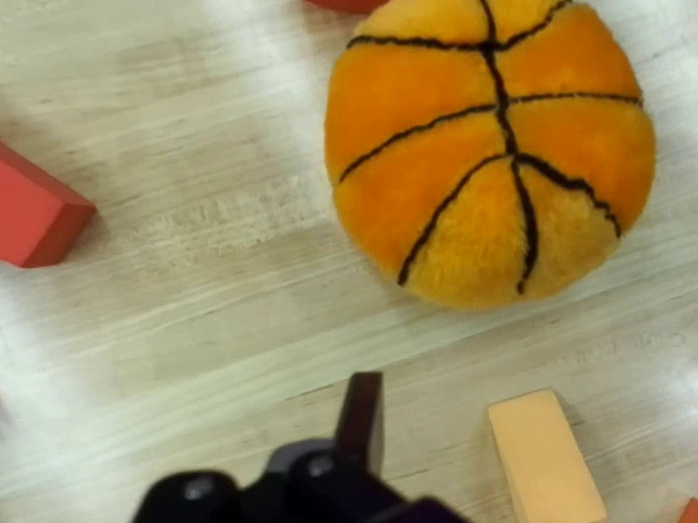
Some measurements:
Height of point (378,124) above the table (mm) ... 88
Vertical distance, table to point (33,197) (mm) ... 36
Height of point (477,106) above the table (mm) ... 102
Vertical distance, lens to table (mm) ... 336
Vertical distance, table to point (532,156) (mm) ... 105
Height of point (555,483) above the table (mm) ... 39
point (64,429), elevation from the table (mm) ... 0
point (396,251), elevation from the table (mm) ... 78
